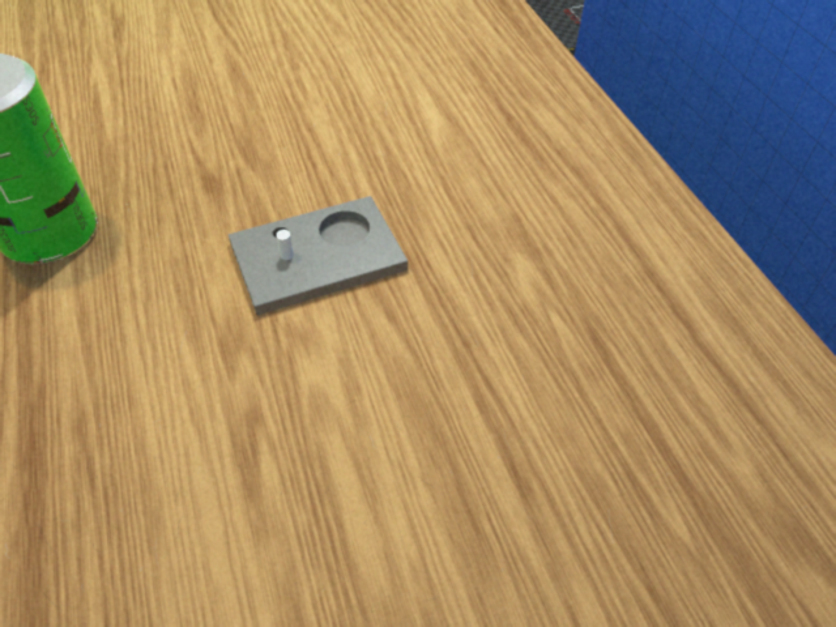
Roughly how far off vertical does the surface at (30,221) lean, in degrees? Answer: 0
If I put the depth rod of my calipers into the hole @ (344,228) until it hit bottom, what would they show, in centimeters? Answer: 0.8
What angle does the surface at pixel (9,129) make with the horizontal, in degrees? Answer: 90
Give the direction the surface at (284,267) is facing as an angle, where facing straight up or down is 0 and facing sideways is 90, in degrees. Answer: 1
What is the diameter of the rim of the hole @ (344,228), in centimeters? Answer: 3.5
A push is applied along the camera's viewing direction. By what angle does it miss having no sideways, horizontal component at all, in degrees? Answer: 40
